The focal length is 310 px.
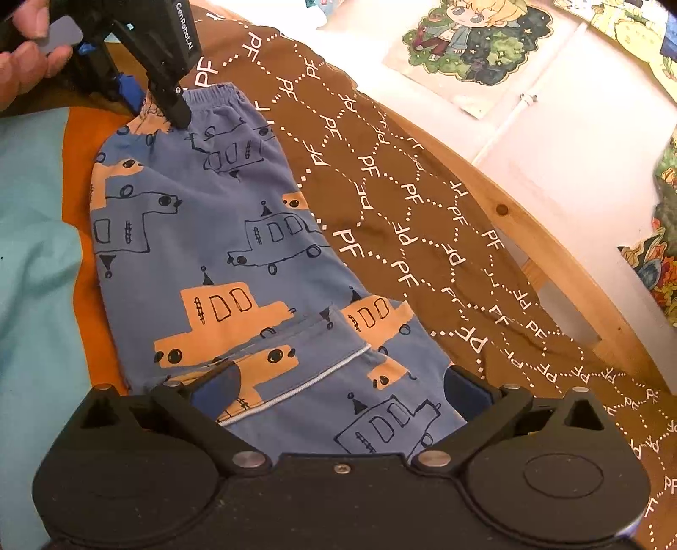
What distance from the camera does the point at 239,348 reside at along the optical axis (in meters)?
0.16

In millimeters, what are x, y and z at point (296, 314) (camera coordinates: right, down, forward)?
(-32, 15, 211)

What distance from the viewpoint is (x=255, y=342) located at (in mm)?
172

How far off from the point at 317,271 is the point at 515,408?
19.1 cm

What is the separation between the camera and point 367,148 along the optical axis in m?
0.39

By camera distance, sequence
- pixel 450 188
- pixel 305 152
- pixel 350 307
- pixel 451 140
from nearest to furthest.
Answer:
pixel 350 307 → pixel 305 152 → pixel 450 188 → pixel 451 140

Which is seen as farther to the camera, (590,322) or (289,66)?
(590,322)

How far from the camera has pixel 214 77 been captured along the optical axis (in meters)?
0.23

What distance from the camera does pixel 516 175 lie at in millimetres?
475

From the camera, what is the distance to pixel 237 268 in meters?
0.20

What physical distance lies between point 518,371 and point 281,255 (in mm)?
251

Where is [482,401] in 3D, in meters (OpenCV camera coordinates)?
(0.047, 0.037, 0.096)

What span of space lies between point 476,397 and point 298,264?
175mm

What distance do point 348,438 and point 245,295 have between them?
0.347ft

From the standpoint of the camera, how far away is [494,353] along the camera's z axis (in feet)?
0.90

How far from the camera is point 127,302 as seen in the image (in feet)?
0.40

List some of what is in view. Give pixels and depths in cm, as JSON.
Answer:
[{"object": "elastic waistband", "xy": [210, 95], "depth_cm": 21.3}, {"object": "cartoon poster", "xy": [472, 39], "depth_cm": 45.0}, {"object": "wooden bed rail", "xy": [550, 253], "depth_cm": 41.4}]
